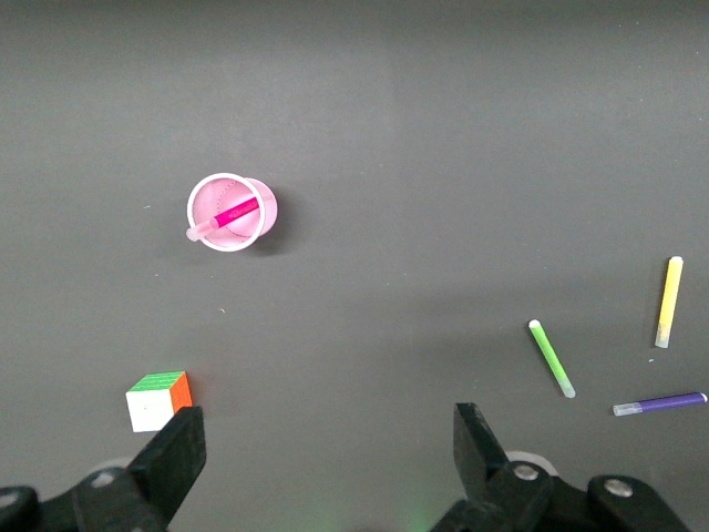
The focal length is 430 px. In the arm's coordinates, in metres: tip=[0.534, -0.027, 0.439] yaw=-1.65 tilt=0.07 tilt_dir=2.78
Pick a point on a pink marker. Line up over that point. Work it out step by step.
Pink marker: at (195, 233)
Spot straight below the gripper: (357, 265)
Offset right in the picture: about -0.181 m
Offset up in the picture: about 0.057 m
Picture right, in the arm's axes = (cos(yaw), sin(yaw)) = (cos(-1.65), sin(-1.65)) = (-0.079, -0.997)
Picture up, in the arm's axes = (-sin(yaw), cos(yaw)) = (0.997, -0.079)
Move = offset right * picture right + offset up * picture up = -0.181 * (-0.079, -0.997) + 0.057 * (0.997, -0.079) = (0.071, 0.176) m
Goal = tip + move = (0.534, -0.027) + (0.071, 0.176) = (0.605, 0.149) m
Distance to move = sqrt(0.071^2 + 0.176^2) = 0.190 m
Already lined up (within 0.02 m)? 0.190 >= 0.02, so no
